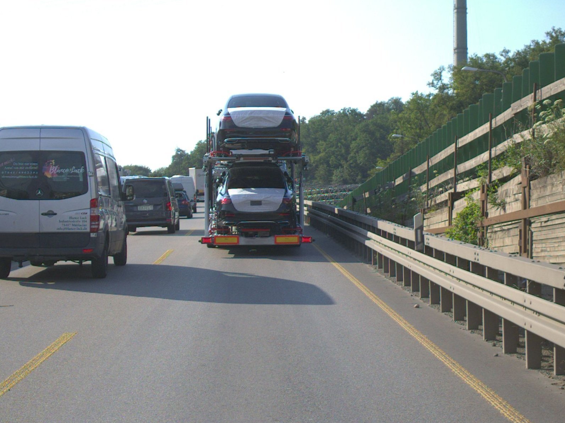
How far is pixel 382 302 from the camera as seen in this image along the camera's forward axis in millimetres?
17152

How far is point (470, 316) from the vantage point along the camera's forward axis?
48.1ft

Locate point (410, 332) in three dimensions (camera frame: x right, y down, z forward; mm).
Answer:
(1438, 1346, 13631)

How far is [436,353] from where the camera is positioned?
1177 cm

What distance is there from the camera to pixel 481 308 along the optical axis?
1364cm

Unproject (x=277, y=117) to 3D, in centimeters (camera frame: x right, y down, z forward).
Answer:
(-11, -207, 2695)

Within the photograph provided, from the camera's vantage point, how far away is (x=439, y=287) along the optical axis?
1671cm

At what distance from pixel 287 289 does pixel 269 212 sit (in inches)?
305

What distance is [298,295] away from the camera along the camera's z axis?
1813cm

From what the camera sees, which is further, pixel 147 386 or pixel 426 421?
pixel 147 386

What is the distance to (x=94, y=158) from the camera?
1966 centimetres

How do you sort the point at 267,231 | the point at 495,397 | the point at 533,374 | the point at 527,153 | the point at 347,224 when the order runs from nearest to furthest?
the point at 495,397 < the point at 533,374 < the point at 527,153 < the point at 267,231 < the point at 347,224

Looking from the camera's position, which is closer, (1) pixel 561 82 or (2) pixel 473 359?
(2) pixel 473 359

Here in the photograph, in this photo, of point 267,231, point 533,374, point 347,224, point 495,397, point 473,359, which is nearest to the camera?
point 495,397

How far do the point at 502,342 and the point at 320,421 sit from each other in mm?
4906

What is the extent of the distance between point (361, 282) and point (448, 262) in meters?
4.89

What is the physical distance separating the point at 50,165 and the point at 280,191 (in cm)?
849

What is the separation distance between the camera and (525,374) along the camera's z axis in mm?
10595

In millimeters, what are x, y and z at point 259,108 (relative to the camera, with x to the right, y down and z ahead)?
(-520, -2278, 27015)

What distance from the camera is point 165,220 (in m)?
41.2

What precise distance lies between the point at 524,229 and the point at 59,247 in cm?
784

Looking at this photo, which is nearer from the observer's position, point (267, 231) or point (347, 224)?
point (267, 231)

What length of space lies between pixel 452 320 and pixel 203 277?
7.61 meters
